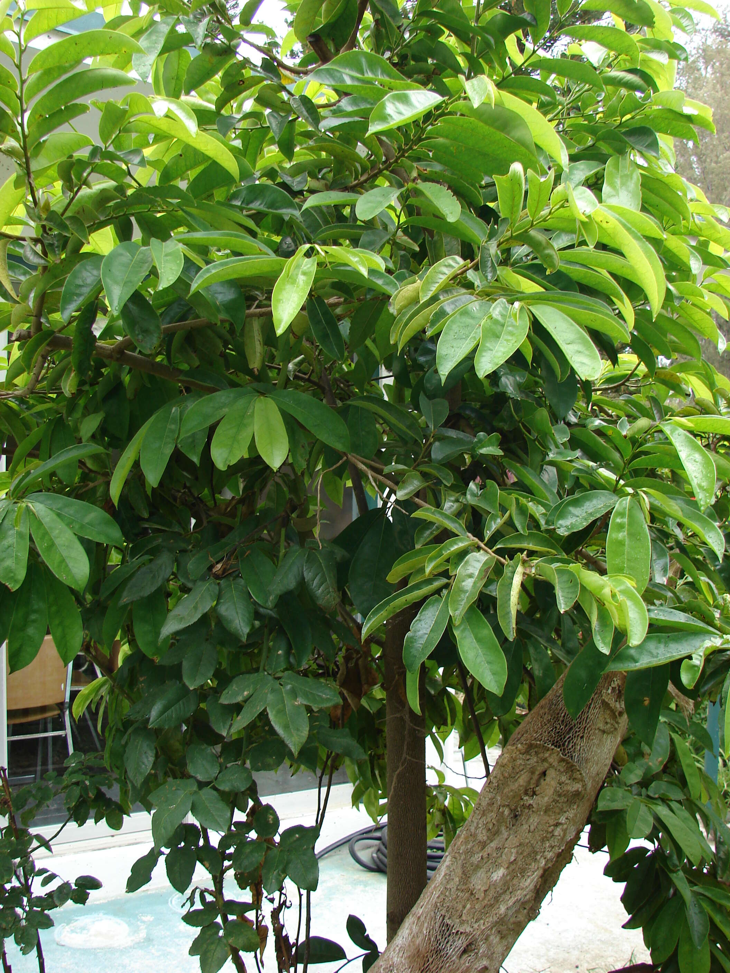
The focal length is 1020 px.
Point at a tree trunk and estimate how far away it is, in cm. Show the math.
Position in the image: (402, 784)
Edges: (390, 939), (399, 612)
Apparent size = √((399 − 390)² + (939 − 612)²) = 327 px
Actual size ≈ 50.6 cm
Distance from the camera = focal length × actual size / apparent size = 1020 × 50.6 / 327 = 157.8 cm
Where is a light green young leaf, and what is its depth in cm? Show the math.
Position in the image: (83, 49)
Edges: (28, 64), (134, 40)
Apparent size = √((134 − 28)² + (64 − 40)²) = 109 px
Actual size ≈ 12.7 cm
Distance from the camera = focal length × actual size / apparent size = 1020 × 12.7 / 109 = 118.8 cm
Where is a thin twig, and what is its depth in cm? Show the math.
Position in the image: (473, 714)
Edges: (457, 655), (489, 774)
Apparent size = √((489 − 457)² + (774 − 655)²) = 123 px
Actual size ≈ 18.7 cm
Distance from the camera = focal length × actual size / apparent size = 1020 × 18.7 / 123 = 155.1 cm
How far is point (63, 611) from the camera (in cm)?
126.8
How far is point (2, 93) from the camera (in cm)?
116.9
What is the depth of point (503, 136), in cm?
115.5
